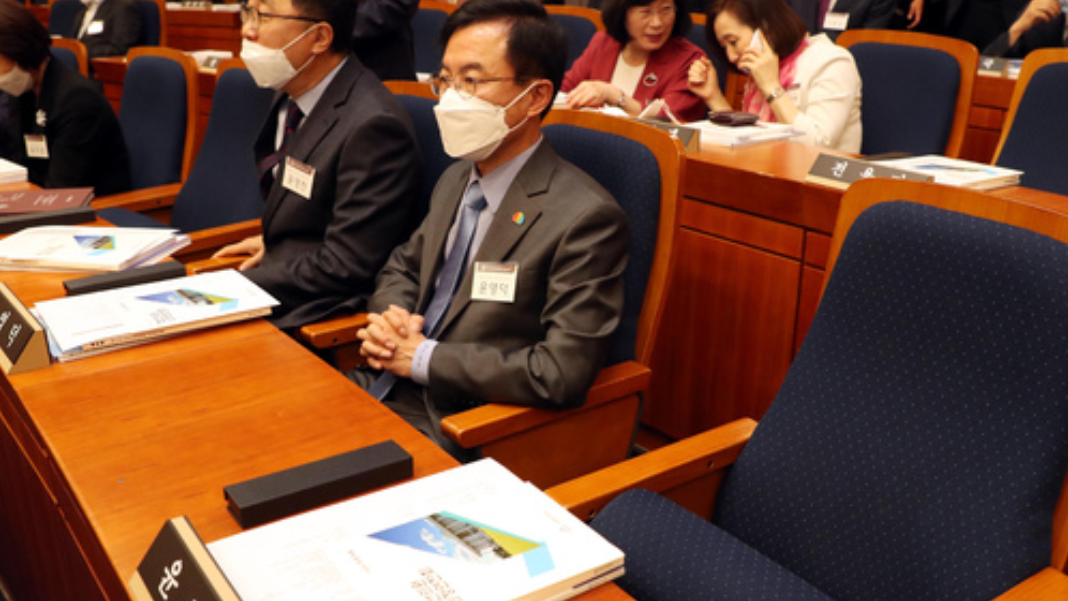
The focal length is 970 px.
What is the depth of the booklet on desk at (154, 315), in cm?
158.7
